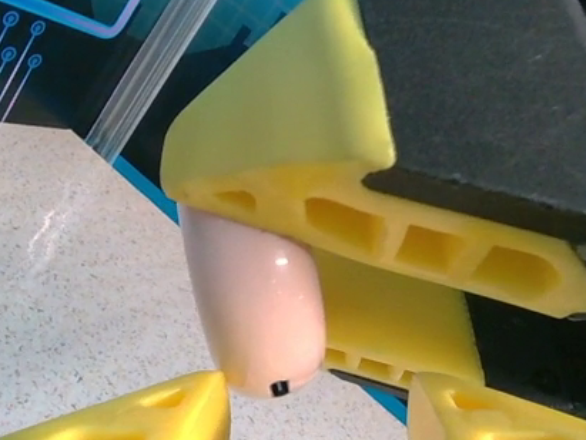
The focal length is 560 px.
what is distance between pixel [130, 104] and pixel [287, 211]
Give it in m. 0.771
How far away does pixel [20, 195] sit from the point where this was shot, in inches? 21.8
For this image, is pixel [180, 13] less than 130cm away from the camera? Yes
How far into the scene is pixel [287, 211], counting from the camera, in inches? 3.0
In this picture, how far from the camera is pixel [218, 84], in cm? 8.5
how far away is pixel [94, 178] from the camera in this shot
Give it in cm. 69.1
